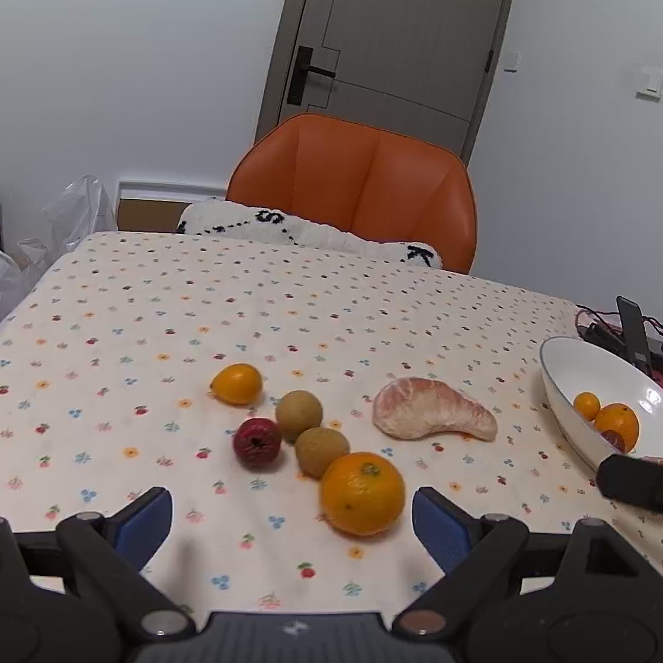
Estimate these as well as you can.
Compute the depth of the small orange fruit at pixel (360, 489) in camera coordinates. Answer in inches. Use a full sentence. From the lens, the small orange fruit at pixel (360, 489) is about 7.2 inches away.
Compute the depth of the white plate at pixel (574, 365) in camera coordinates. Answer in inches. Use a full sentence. From the lens, the white plate at pixel (574, 365) is about 13.8 inches away.
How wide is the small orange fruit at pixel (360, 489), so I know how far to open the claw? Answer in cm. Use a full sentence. A gripper closing on the small orange fruit at pixel (360, 489) needs an opening of about 3.8 centimeters.
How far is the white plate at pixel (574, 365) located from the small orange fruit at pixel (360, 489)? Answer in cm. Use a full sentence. The distance of the white plate at pixel (574, 365) from the small orange fruit at pixel (360, 489) is about 29.5 centimeters.
